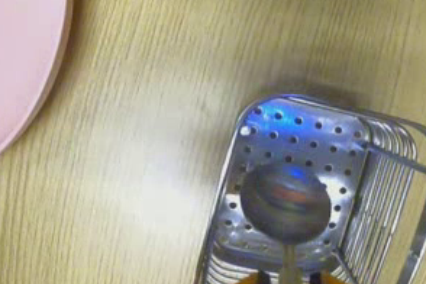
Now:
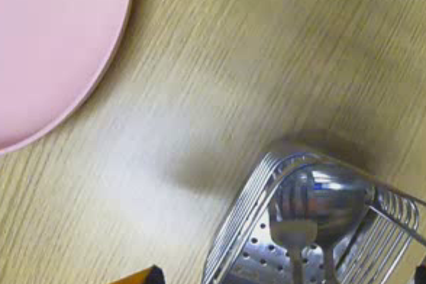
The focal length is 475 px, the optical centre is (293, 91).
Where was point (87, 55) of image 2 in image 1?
[39, 52]
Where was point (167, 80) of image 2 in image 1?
[127, 59]
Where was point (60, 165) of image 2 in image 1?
[41, 169]
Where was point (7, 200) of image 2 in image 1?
[1, 216]
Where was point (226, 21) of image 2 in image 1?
out of view
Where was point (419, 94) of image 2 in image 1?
[396, 24]
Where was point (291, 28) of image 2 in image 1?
out of view
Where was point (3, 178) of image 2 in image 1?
out of view
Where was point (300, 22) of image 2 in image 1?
out of view
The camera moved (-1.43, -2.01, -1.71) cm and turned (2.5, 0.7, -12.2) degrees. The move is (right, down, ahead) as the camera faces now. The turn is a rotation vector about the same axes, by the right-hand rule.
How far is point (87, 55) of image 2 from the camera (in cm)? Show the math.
In image 1: (39, 52)
Lens distortion: too large to triangulate
Depth ≈ 23.3 cm
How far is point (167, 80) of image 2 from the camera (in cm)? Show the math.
In image 1: (127, 59)
Lens distortion: too large to triangulate
Depth ≈ 25.0 cm
